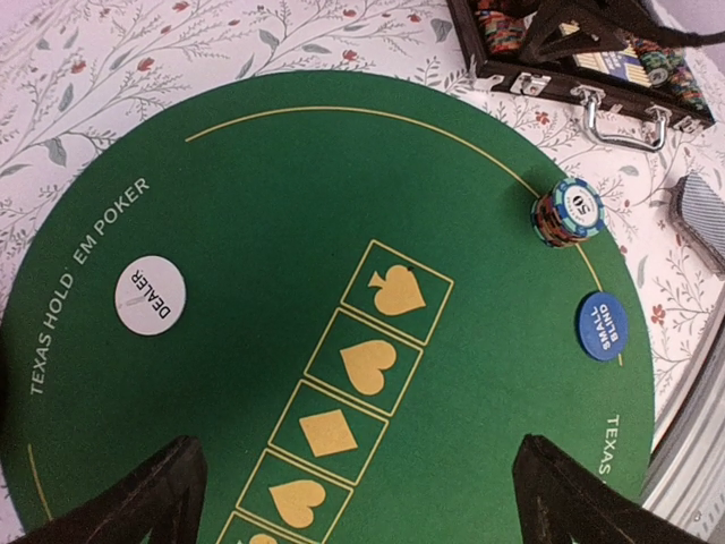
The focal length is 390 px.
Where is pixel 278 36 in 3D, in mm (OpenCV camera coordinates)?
(-64, -180, 262)

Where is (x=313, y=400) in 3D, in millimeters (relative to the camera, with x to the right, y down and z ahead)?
(-25, 73, 203)

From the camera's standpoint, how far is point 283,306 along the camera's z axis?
0.21 meters

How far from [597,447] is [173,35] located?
449mm

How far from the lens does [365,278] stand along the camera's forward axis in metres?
0.22

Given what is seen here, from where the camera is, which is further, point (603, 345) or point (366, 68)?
point (366, 68)

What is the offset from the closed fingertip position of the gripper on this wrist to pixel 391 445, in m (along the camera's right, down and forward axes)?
(0.018, 0.049, 0.107)

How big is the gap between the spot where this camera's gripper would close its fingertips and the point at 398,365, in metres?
0.12

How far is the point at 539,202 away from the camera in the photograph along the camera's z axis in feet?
0.78

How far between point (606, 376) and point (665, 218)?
159 millimetres

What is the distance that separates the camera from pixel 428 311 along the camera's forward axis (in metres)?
0.22

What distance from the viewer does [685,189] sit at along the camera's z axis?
0.25m

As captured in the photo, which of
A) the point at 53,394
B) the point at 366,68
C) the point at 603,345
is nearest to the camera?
the point at 53,394

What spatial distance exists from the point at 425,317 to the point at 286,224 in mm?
98

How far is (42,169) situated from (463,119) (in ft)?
1.05

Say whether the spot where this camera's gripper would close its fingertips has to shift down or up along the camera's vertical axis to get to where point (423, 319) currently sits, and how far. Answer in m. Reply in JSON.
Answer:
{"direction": "up", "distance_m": 0.022}

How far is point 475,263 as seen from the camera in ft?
0.76

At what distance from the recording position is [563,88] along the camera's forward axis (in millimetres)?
255

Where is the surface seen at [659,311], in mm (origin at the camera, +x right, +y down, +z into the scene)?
(239, 35, 242)

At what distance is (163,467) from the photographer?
2.89 inches

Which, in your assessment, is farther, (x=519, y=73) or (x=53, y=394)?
(x=519, y=73)

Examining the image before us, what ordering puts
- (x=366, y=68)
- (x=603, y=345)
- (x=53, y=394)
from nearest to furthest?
1. (x=53, y=394)
2. (x=603, y=345)
3. (x=366, y=68)

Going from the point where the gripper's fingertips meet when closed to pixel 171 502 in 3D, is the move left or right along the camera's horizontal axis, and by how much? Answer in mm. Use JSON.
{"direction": "left", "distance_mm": 46}

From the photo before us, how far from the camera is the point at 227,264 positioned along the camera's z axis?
0.706 feet

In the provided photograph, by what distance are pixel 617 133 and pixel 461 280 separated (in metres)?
0.22
